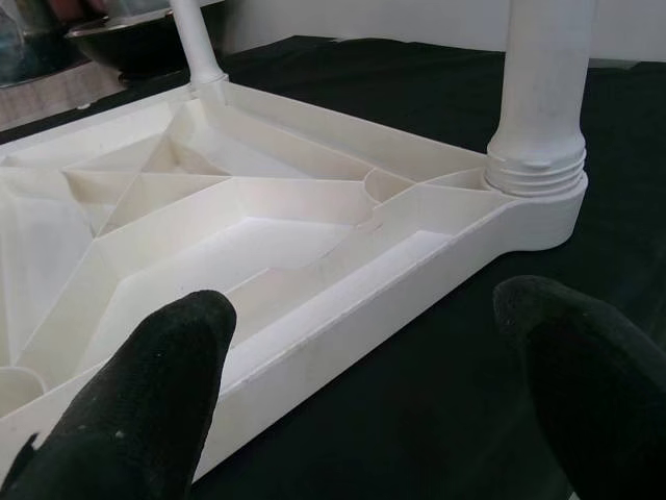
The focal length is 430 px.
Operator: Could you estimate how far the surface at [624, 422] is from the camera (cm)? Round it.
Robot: ~6 centimetres
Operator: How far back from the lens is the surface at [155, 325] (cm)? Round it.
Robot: ~7 centimetres
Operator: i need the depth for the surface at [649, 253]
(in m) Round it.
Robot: ~0.23 metres
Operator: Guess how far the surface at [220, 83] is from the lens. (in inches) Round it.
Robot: ~22 inches
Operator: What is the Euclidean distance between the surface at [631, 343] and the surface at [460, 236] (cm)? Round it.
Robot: ~15 centimetres
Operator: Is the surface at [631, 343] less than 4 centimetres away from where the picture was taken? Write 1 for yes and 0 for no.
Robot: 0
